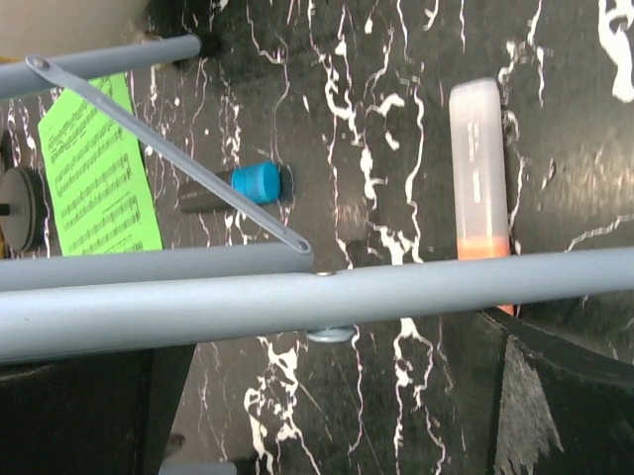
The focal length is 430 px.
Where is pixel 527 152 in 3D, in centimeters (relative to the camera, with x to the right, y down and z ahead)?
(9.7, -3.9, 19.2)

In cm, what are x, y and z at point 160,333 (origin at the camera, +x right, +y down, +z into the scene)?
(-3.2, 2.0, 9.0)

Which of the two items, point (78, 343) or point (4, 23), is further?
point (4, 23)

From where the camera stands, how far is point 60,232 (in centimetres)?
52.5

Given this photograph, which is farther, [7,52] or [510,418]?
[7,52]

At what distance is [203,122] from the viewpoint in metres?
0.342

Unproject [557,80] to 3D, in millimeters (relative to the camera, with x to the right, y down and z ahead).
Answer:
(106, -69, 182)

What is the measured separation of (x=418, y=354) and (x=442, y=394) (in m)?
0.024

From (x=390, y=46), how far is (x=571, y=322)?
16.8 cm

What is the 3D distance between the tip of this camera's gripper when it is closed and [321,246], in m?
0.124

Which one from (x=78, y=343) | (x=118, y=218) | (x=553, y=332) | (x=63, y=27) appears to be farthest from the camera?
(x=118, y=218)

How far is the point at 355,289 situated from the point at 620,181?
0.137 meters

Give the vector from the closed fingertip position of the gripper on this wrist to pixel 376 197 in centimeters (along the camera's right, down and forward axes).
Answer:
(3.4, -4.2, 9.5)

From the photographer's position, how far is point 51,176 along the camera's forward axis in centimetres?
53.5

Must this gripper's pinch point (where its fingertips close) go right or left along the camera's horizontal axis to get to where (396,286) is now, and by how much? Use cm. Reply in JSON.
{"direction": "right", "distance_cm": 2.0}

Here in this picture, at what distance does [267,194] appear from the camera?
0.282 m

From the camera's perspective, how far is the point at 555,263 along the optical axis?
122mm

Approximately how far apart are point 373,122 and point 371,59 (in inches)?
1.38

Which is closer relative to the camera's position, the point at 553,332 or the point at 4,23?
the point at 553,332

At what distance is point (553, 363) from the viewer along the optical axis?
7.4 cm

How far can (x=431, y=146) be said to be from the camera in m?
0.222

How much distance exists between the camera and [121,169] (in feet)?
1.395

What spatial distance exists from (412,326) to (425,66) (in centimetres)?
13.9

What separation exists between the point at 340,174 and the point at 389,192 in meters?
0.036

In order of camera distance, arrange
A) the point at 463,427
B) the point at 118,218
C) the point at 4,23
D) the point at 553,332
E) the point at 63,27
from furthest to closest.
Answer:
the point at 118,218 → the point at 63,27 → the point at 4,23 → the point at 463,427 → the point at 553,332

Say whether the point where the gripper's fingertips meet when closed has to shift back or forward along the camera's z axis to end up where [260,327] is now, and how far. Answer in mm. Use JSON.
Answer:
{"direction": "back", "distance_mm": 51}

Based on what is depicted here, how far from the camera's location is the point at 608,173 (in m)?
0.172
